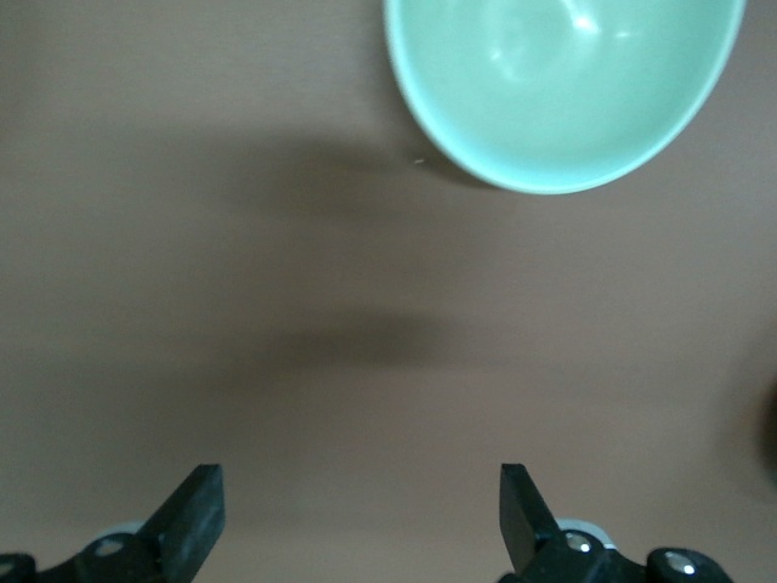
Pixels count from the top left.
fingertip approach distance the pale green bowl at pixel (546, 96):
6.3 cm.
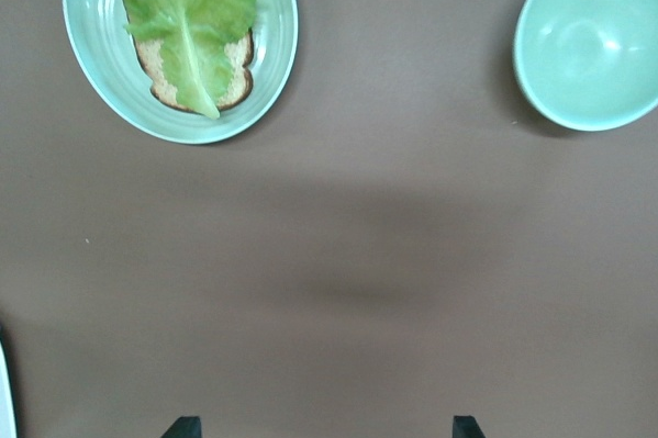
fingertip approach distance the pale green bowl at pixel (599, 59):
21.1 cm.
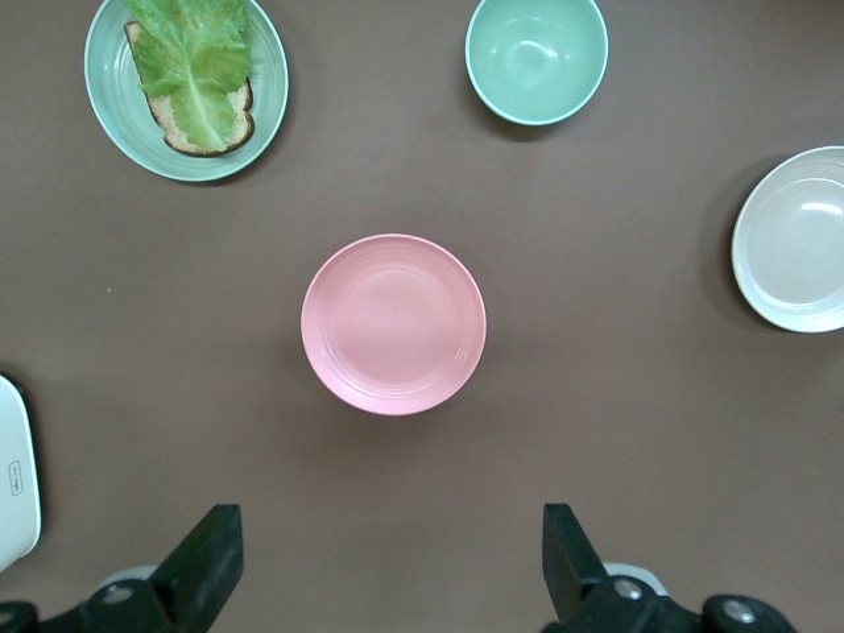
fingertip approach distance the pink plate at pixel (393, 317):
41.0 cm.
